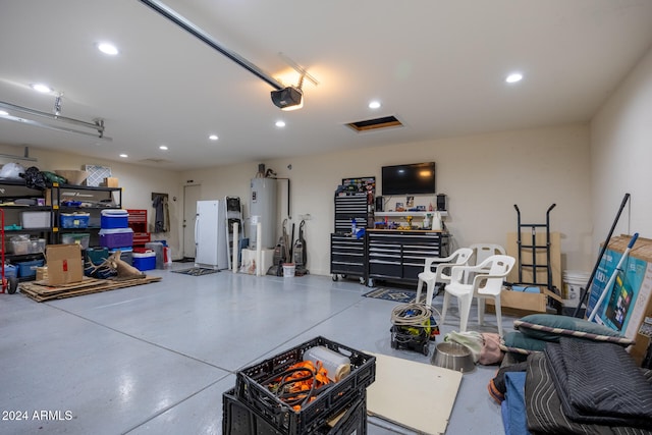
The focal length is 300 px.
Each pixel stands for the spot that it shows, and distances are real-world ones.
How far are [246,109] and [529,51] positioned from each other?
9.63ft

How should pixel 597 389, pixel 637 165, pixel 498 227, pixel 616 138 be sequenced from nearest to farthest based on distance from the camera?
pixel 597 389
pixel 637 165
pixel 616 138
pixel 498 227

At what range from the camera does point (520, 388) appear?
168 cm

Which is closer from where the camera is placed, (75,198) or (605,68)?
(605,68)

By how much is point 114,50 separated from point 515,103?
4.04m

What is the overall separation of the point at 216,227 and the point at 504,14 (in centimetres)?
620

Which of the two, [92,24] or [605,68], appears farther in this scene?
[605,68]

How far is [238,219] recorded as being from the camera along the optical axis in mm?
7043

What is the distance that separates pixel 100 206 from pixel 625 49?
809 centimetres

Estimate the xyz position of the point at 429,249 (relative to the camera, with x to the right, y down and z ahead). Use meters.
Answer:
(1.57, 0.48, 4.55)

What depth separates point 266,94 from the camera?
3250 millimetres

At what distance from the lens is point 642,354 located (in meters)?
1.87

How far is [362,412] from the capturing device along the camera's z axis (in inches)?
49.1

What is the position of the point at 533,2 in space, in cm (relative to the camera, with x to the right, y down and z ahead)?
(129, -134, 187)

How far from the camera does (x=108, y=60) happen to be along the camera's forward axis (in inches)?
102

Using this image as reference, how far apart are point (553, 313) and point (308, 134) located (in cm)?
408

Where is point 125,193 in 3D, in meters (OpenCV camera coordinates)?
(-4.85, -0.59, 7.26)

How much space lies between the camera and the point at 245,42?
2.32 meters

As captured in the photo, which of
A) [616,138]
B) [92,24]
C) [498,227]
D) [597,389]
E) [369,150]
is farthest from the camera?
[369,150]

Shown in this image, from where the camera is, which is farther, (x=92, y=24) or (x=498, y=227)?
(x=498, y=227)

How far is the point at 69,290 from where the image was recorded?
4398mm

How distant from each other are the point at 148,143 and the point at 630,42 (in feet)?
20.8

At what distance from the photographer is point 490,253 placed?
450 cm
